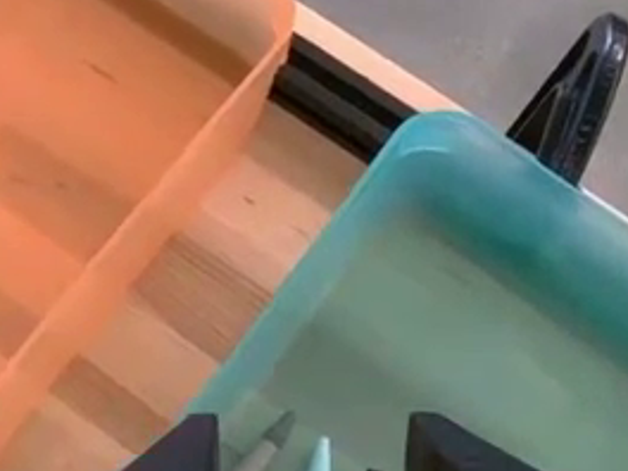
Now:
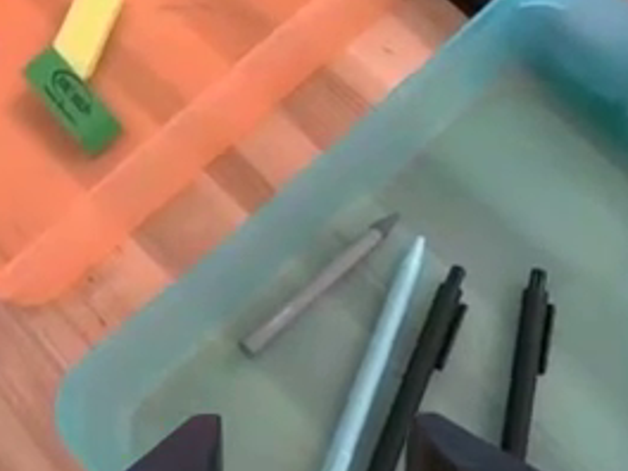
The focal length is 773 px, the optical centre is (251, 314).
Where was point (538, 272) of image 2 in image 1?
hidden
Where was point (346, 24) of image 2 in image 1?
[194, 190]
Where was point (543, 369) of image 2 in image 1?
out of view
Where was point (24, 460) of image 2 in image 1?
out of view
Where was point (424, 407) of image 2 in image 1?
out of view
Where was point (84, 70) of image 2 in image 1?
out of view
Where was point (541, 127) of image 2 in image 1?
[441, 271]
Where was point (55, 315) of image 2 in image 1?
out of view
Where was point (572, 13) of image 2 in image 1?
[459, 156]
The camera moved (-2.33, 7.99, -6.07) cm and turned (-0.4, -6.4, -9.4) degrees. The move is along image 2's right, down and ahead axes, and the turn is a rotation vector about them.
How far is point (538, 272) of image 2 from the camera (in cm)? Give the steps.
Same point in image 1: hidden, so can't triangulate
Depth: about 32.2 cm
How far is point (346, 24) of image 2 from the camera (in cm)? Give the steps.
Same point in image 1: (194, 190)
Lens distortion: small
Without the rotation = (194, 190) rotated by (0.4, 6.4, 9.4) degrees = (302, 184)
Parallax in y = 184 - 24 = 160 px
Pixels from centre = 184 - 314 = -130 px
Depth = (focal length * move down - pixels from centre * move ahead) / parallax = (773 * 7.99 - (-130) * (-6.07)) / 160 = (6176.27 - 789.1) / 160 = 5387.17 / 160 = 33.7 cm
